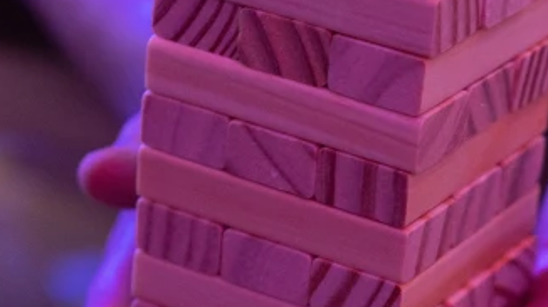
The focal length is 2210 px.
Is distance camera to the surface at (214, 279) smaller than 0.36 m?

No.

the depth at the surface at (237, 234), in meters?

I'd say 0.586 m.

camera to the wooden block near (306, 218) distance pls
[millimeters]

Somewhere near 574 mm.

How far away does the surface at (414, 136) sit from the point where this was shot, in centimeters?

About 55.3 cm from the camera.

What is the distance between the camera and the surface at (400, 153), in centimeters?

About 55.7 cm from the camera.

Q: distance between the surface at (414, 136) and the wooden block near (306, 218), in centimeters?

About 4.0 cm apart.

